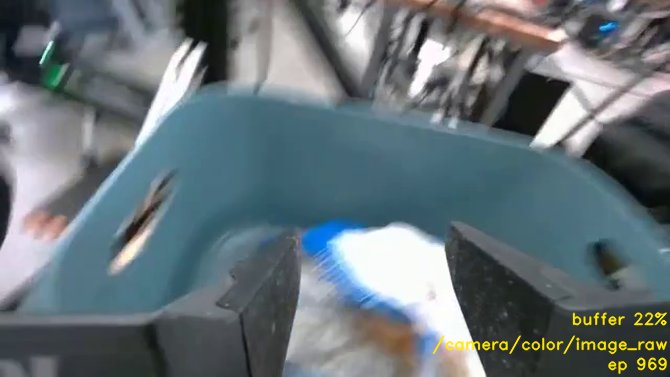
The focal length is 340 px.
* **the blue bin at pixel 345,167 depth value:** 24.3 cm.
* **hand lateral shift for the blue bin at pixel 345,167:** Left 0.4 cm.
